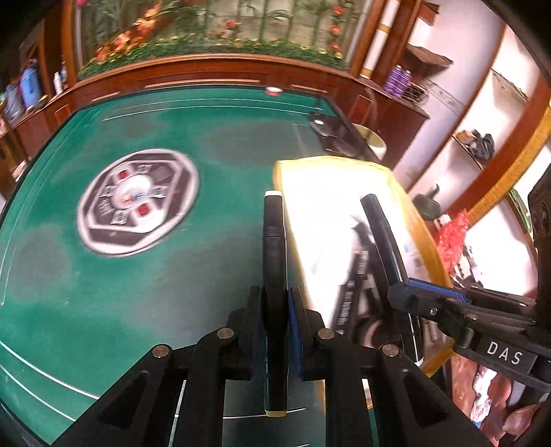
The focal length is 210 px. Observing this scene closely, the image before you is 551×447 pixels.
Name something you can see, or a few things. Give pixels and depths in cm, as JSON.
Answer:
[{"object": "yellow-rimmed tray", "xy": [344, 165], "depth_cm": 27.5}, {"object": "round control panel", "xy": [138, 203], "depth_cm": 23.0}]

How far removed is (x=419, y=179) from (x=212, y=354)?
134.1 centimetres

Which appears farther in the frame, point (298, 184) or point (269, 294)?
point (298, 184)

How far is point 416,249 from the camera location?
245 millimetres

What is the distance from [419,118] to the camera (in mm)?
1005

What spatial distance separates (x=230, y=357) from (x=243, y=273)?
5.62 inches

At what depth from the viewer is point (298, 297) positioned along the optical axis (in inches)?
4.13

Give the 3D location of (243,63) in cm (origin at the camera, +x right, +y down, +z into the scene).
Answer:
(-15.0, -92.5, 83.8)

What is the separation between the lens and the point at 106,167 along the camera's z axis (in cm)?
25.4

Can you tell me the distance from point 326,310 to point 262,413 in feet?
0.396

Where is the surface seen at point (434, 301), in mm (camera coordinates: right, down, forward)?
(94, 37, 92)

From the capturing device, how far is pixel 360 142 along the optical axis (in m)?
0.385

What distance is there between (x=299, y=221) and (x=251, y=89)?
44.6 centimetres

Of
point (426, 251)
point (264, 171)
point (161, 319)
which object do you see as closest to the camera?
point (161, 319)

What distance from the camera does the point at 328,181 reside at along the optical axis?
0.921ft

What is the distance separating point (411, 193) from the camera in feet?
3.573

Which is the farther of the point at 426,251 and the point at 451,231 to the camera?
the point at 451,231

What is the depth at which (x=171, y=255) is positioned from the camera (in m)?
0.206
